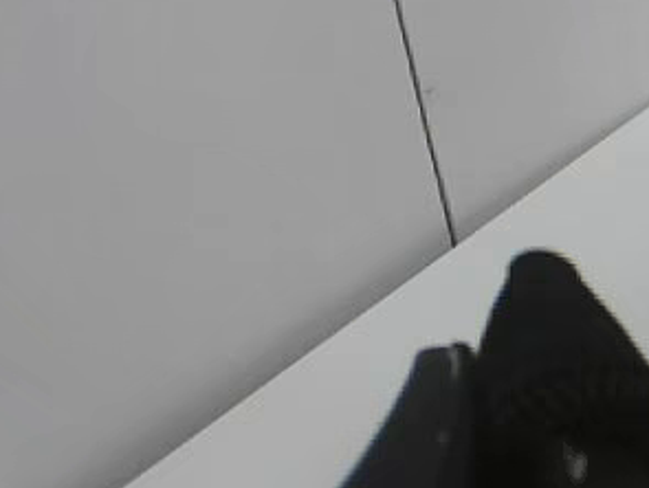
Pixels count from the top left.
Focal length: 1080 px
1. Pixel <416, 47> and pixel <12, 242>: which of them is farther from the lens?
pixel <416, 47>
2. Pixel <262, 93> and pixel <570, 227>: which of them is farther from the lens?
pixel <570, 227>
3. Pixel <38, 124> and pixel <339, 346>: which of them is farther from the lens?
pixel <339, 346>
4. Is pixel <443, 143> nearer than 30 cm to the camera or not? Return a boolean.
false
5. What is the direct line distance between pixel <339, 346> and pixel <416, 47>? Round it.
approximately 15 cm
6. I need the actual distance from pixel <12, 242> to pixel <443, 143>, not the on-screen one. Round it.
approximately 23 cm
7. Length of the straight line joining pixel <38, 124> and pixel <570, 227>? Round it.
approximately 29 cm
